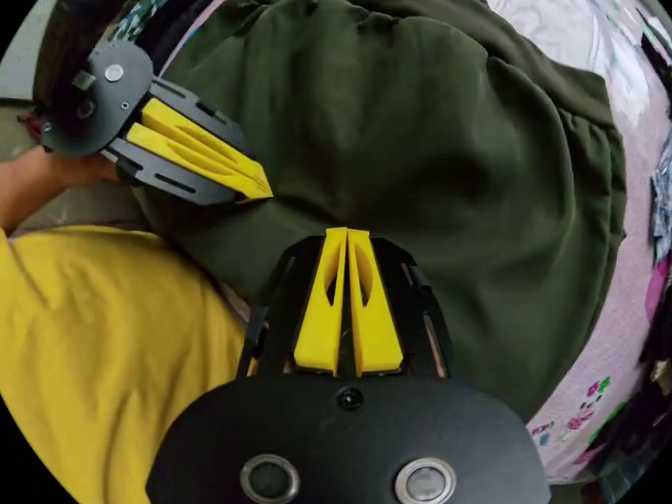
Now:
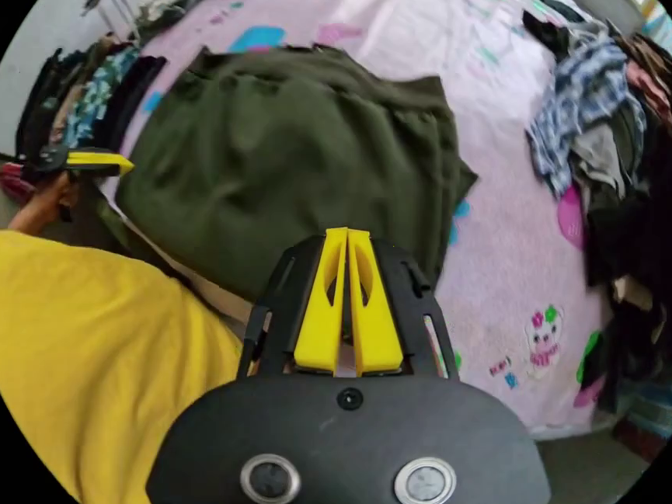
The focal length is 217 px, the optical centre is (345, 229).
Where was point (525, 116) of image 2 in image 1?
[651, 161]
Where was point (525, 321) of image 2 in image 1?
[583, 390]
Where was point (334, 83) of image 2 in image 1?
[484, 39]
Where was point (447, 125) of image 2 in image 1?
[617, 154]
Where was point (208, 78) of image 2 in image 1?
[270, 2]
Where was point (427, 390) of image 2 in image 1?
on the gripper
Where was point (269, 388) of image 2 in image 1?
on the gripper
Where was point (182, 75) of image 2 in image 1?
out of view
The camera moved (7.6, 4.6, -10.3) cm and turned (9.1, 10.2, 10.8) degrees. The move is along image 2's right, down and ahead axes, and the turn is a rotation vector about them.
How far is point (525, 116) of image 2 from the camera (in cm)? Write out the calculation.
In image 1: (651, 161)
Lens distortion: too large to triangulate
Depth ≈ 30.3 cm
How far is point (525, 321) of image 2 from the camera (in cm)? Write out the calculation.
In image 1: (583, 390)
Lens distortion: too large to triangulate
Depth ≈ 27.3 cm
